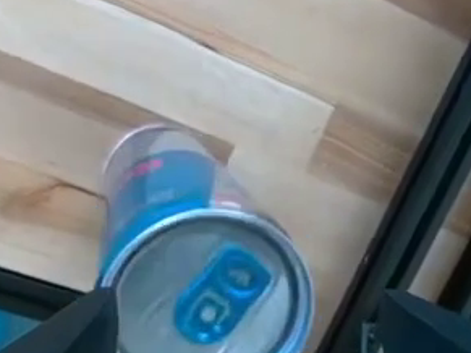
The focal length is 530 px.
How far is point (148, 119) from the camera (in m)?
0.245
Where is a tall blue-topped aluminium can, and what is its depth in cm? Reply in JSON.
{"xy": [204, 269], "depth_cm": 12.8}
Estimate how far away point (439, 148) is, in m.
0.259
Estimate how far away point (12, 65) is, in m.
0.228
